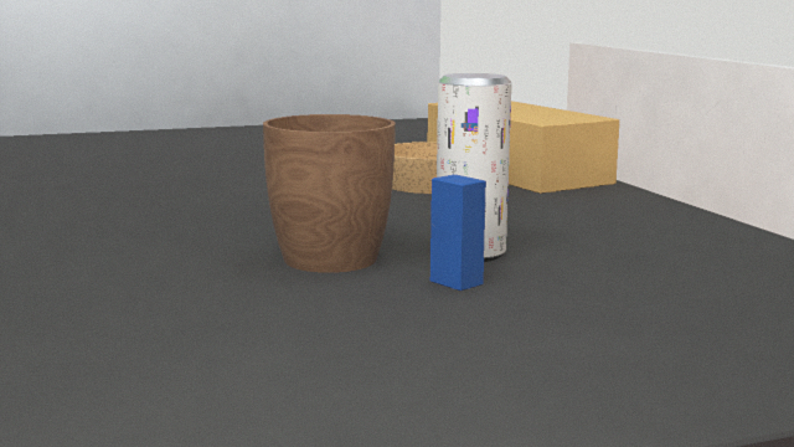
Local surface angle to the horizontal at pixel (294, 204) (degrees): 84°
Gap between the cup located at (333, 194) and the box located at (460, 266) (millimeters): 44 mm
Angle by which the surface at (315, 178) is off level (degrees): 87°
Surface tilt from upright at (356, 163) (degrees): 2°
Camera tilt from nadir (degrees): 76°
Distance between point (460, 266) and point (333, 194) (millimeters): 100 mm
